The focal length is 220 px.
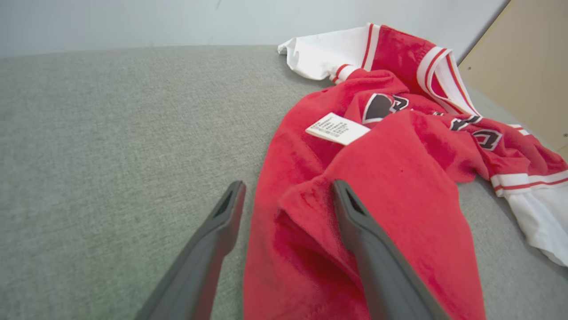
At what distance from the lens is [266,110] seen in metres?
0.181

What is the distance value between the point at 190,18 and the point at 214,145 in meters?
0.348

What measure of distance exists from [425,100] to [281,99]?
159 millimetres

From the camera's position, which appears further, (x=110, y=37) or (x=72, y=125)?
(x=110, y=37)

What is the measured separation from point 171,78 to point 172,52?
61 mm

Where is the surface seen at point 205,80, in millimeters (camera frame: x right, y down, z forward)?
(-69, -66, 197)

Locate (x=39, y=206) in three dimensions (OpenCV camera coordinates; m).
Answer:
(-0.112, 0.024, 0.095)

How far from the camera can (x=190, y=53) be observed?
23.6 cm

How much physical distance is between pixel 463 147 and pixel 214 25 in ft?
1.409

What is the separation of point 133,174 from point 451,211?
169mm

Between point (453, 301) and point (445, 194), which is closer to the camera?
point (453, 301)

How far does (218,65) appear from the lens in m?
0.226

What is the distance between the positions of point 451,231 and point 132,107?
0.681 ft

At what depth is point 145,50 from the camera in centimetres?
22.5

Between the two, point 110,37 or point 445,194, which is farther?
point 110,37

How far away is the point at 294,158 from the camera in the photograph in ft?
0.411

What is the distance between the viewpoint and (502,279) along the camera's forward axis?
137 millimetres

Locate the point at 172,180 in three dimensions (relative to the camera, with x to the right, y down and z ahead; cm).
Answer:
(-6.0, 1.4, 11.9)

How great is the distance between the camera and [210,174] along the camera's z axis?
12.7 cm

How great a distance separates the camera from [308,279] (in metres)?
0.084

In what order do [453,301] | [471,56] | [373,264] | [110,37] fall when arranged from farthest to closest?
1. [471,56]
2. [110,37]
3. [453,301]
4. [373,264]

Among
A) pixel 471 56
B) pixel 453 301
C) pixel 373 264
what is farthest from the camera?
pixel 471 56

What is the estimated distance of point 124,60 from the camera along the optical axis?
0.202m
